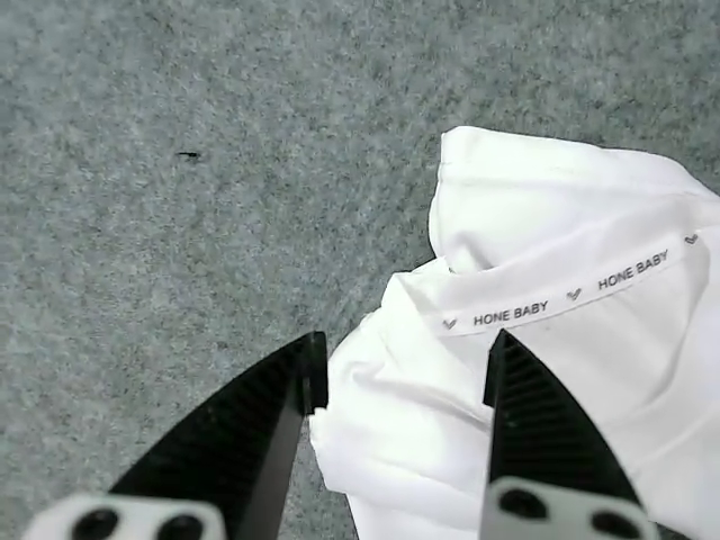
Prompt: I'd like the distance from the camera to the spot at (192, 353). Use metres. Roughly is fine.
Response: 0.21

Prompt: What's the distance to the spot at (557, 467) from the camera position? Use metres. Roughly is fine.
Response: 0.08

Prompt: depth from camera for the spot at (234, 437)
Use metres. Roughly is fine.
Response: 0.09

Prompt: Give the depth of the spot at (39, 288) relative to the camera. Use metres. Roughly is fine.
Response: 0.21

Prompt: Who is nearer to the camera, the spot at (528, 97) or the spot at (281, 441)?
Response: spot at (281, 441)

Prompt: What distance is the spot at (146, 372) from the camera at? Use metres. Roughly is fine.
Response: 0.21

